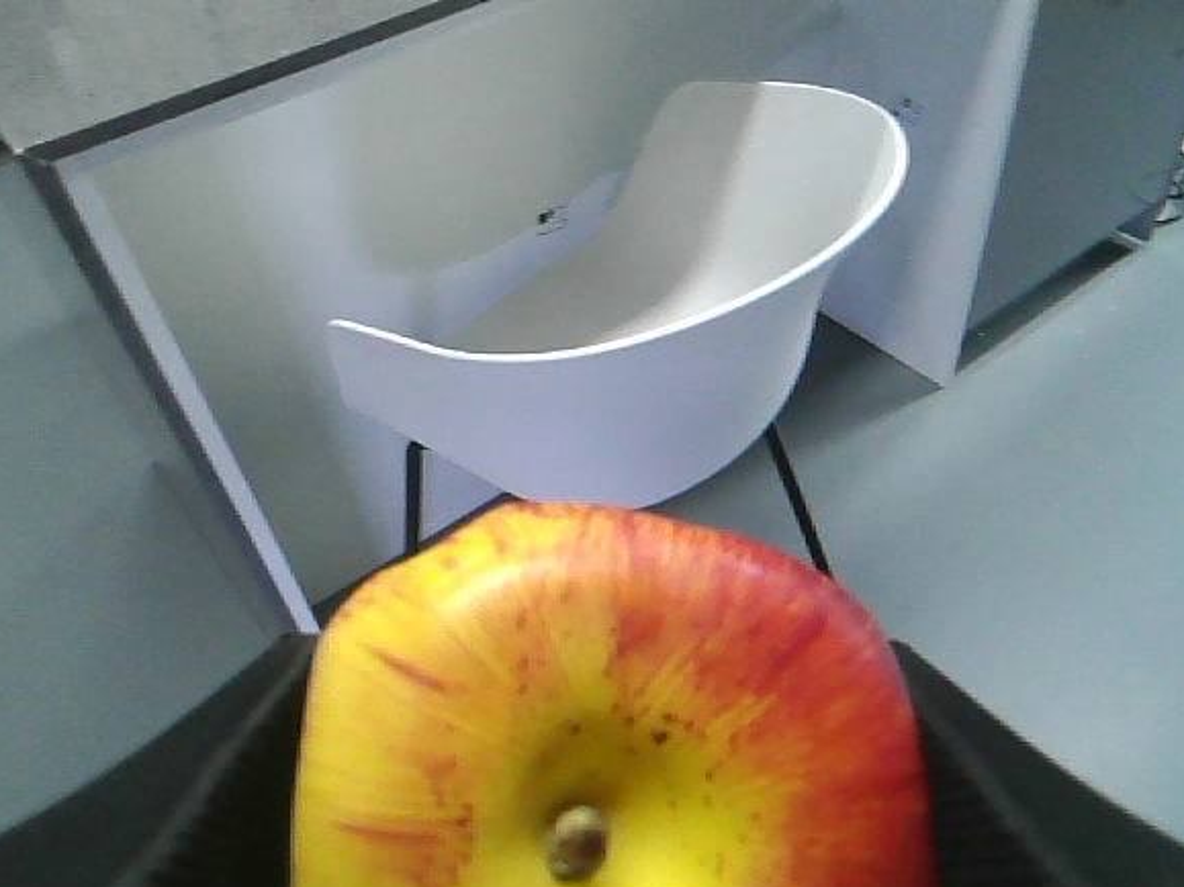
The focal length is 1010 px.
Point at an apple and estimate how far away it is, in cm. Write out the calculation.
Position in the image: (612, 740)
Endpoints: (303, 741), (917, 741)
Apparent span = 917 - 303 = 614 px
Real span ≈ 5.8 cm
Distance from the camera = focal length · real span / apparent span = 1010 · 5.8 / 614 = 9.5 cm
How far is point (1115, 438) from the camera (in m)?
1.63
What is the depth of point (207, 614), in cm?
149.7
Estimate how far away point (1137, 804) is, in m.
1.23
